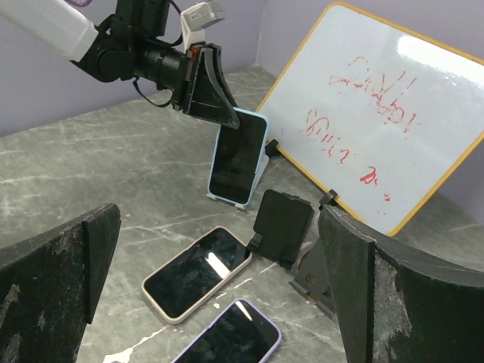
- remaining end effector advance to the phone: 29 cm.
